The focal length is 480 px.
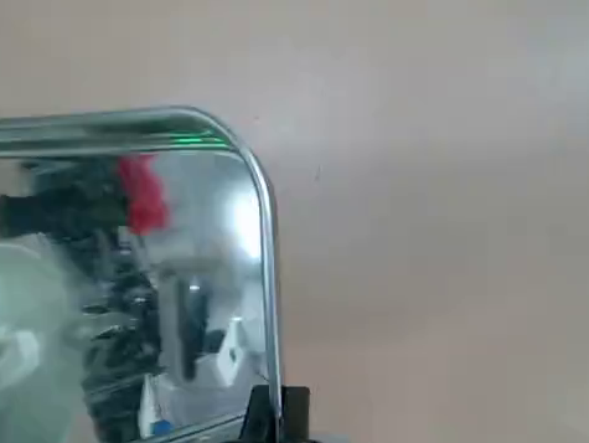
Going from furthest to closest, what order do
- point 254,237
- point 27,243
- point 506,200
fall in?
point 506,200
point 27,243
point 254,237

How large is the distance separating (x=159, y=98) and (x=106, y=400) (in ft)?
1.39

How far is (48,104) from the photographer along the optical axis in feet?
1.63

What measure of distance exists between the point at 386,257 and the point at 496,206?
0.627 feet

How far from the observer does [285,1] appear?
570 mm

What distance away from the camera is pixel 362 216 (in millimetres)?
613

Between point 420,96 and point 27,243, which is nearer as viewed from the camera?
point 27,243

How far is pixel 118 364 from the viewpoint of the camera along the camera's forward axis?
161 mm

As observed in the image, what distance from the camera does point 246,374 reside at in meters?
0.15

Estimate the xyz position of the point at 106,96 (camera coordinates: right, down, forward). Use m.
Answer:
(-0.198, -0.131, 0.514)

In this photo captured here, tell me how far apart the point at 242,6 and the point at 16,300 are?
471 millimetres

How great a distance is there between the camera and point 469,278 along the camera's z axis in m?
0.67

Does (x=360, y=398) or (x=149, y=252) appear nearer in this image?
(x=149, y=252)

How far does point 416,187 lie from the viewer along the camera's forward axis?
2.087 ft

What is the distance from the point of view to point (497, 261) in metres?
0.69

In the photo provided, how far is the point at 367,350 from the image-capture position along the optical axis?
2.043 feet

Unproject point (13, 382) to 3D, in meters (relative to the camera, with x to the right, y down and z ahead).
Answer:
(-0.105, 0.060, 0.179)

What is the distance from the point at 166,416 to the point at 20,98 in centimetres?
44.6

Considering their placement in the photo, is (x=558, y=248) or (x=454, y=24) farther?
(x=558, y=248)

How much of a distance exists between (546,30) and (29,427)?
2.557ft

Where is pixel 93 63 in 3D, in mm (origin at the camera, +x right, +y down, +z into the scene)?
(-208, -163, 509)

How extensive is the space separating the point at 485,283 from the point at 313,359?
0.28 metres

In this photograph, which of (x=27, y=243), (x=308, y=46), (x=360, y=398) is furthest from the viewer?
(x=360, y=398)
